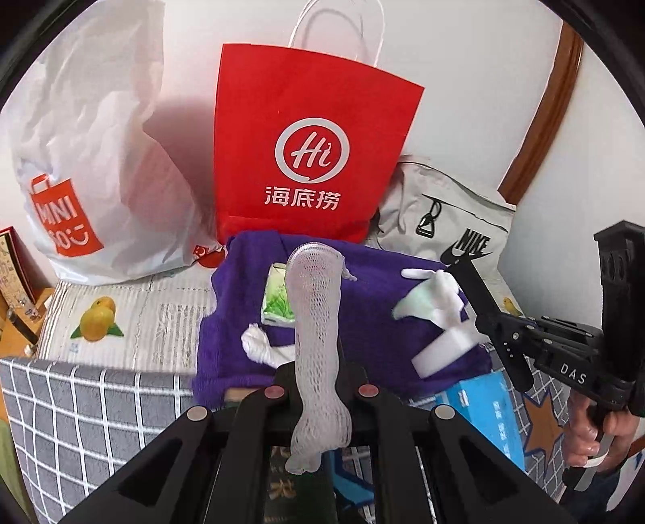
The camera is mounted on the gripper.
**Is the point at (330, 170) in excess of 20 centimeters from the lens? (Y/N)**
Y

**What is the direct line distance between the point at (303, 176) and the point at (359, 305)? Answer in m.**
0.181 meters

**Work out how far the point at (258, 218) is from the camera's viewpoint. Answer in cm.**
32.0 centimeters

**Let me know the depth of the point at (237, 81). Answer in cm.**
17.7 centimeters

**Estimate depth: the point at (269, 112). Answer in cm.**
21.1 centimeters

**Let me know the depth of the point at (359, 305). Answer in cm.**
32.6 centimeters

